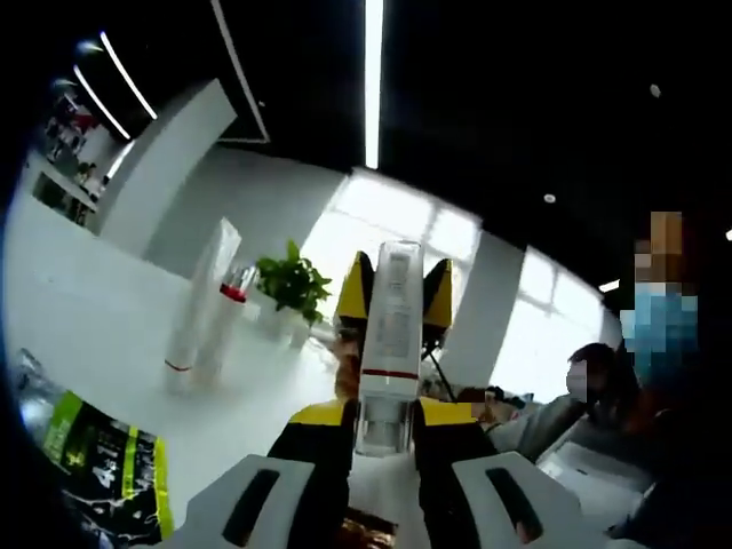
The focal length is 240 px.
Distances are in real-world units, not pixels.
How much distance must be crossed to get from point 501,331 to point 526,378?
0.664 m

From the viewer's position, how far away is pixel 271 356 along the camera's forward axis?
57.7cm

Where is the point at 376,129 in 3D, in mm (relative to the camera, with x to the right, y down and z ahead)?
(-15, -1468, 1904)

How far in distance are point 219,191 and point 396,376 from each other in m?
3.779

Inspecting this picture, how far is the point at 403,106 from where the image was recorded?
76.77 inches

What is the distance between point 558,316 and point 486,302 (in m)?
1.109

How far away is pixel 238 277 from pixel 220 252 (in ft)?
0.237

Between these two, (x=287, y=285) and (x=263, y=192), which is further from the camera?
(x=263, y=192)

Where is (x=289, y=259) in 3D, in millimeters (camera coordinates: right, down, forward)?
(-394, -132, 1030)

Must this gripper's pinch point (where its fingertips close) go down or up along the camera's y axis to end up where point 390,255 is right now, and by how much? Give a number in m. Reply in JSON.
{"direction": "up", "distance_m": 0.070}

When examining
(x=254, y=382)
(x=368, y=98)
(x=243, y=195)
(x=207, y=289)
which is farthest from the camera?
(x=243, y=195)

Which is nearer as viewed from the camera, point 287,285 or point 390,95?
point 287,285

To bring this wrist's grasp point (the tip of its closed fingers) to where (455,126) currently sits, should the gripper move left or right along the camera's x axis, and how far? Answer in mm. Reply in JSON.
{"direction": "right", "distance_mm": 782}

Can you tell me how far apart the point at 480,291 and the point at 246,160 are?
369.8cm

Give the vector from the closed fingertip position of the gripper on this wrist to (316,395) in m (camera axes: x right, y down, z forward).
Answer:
(-0.124, 0.166, 0.327)

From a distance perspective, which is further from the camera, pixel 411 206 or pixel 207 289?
pixel 411 206

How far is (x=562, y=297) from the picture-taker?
2.536 m

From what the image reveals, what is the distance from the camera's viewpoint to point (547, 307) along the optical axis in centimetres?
250.6

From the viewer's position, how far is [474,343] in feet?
7.962

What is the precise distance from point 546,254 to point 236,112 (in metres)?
4.603

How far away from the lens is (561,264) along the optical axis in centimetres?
265.1

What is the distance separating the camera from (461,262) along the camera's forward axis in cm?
267.2

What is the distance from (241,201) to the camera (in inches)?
106.55

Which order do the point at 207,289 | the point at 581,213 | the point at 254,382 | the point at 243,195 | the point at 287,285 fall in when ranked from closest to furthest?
the point at 207,289 < the point at 254,382 < the point at 287,285 < the point at 581,213 < the point at 243,195

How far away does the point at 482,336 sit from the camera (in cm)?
244.6

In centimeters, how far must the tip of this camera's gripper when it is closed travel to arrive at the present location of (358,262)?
6.9

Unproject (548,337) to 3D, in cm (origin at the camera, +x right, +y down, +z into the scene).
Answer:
(208.0, 60.2, 240.9)
